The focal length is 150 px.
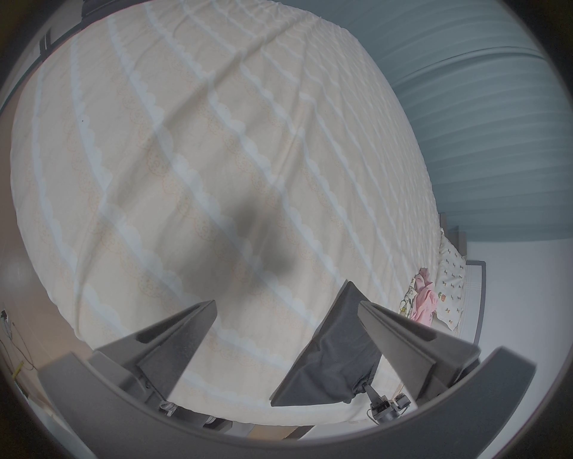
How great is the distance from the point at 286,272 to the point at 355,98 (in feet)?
1.49

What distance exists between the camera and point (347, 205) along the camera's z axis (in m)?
0.25

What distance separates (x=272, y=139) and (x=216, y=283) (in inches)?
6.96

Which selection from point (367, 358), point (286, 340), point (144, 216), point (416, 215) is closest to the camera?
point (144, 216)

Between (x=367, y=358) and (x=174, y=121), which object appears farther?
(x=367, y=358)

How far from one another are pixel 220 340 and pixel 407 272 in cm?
56.5

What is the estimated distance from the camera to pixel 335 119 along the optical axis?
250mm

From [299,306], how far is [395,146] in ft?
1.89

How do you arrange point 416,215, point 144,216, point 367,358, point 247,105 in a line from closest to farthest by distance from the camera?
point 144,216 → point 247,105 → point 367,358 → point 416,215

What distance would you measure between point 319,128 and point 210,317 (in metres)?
0.28

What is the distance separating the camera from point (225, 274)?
0.15 metres

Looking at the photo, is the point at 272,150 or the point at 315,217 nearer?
the point at 272,150

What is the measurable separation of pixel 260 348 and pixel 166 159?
231mm

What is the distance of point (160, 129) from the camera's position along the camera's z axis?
108 mm

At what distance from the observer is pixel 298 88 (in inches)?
7.99

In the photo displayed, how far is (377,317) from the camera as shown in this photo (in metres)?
0.07

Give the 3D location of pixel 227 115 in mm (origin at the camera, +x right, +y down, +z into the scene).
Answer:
(-66, -130, 146)

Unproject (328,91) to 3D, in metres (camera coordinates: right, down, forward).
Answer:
(0.088, -0.283, 0.247)

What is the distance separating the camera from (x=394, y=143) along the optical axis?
427 millimetres

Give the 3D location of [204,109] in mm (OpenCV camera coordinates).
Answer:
(-88, -131, 132)

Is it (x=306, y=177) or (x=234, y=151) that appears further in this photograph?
(x=306, y=177)

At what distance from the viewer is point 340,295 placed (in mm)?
233

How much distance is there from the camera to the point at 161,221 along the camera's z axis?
11.5cm
